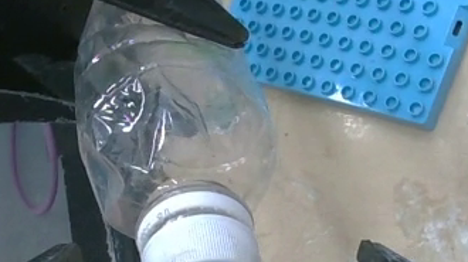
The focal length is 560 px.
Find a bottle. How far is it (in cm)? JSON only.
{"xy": [175, 126], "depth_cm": 15.4}
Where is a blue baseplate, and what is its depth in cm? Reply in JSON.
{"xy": [358, 10], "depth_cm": 37.7}
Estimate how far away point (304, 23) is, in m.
0.40
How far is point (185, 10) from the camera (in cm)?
21.1
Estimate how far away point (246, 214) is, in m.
0.14
